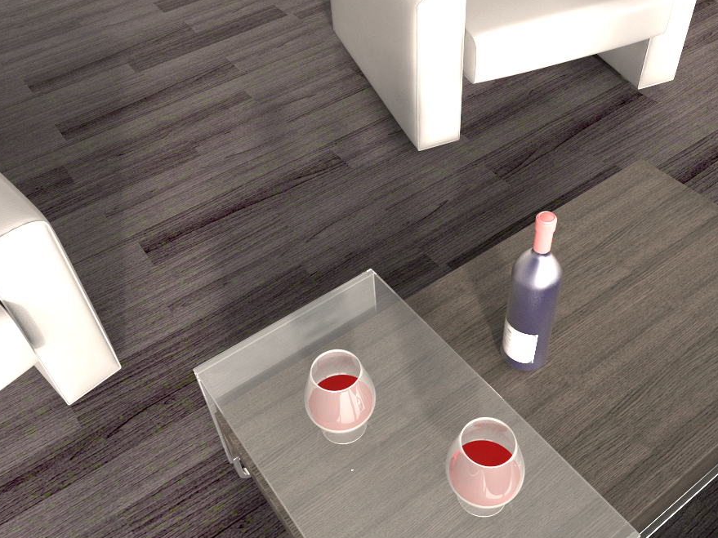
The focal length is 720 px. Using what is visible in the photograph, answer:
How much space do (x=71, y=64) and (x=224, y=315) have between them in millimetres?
1476

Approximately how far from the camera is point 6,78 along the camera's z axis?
2710 mm

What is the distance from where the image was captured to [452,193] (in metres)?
2.12

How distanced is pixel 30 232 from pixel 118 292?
0.60 metres

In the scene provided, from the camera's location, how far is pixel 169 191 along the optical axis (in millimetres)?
2206

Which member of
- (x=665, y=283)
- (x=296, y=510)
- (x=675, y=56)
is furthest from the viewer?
(x=675, y=56)

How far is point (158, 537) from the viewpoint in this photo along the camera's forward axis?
1479 millimetres

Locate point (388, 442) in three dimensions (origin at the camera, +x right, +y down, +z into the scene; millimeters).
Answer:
(48, 284, 1199)

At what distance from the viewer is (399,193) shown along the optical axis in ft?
7.00

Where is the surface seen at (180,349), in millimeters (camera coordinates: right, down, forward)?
(-438, 197, 1797)

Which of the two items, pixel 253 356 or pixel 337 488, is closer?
pixel 337 488

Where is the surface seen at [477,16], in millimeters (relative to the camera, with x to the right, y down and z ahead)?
(332, -706, 1998)

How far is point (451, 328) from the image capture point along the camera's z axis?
1473 millimetres

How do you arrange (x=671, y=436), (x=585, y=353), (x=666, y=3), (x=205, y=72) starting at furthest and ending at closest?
(x=205, y=72) → (x=666, y=3) → (x=585, y=353) → (x=671, y=436)

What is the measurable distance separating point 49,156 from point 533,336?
1.77 meters

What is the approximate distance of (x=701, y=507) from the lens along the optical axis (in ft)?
4.75

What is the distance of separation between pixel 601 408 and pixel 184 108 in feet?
5.83

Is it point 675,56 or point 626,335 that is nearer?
point 626,335

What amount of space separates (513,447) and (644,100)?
1.69m

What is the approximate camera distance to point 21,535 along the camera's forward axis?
150 centimetres

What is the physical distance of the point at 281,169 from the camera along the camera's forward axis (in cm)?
225

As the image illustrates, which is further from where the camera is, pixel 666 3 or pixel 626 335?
pixel 666 3

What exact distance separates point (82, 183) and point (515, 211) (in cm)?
133
